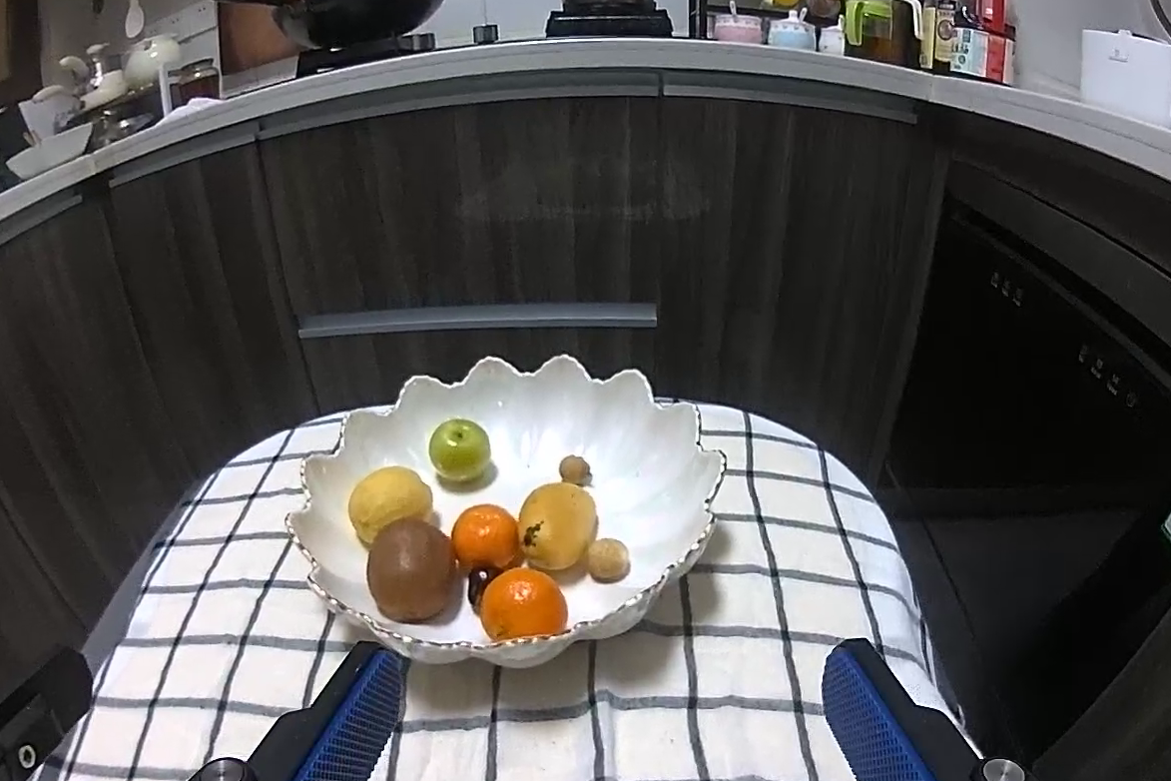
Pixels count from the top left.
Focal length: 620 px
Question: Suppose two copies of the yellow fruit at column 389, row 501 slid sideways at the same speed in opposite directions. Which way, left or right, is the one that exits the photo last going?
Answer: right

Question: Taking horizontal pixel position as a number rising toward the right, does the black oven at column 1091, row 429 score lower than the brown kiwi at column 412, row 569?
Answer: no

Question: Shove the black oven at column 1091, row 429 away from the yellow fruit at column 389, row 501: does it go right or left in this picture?
Answer: right

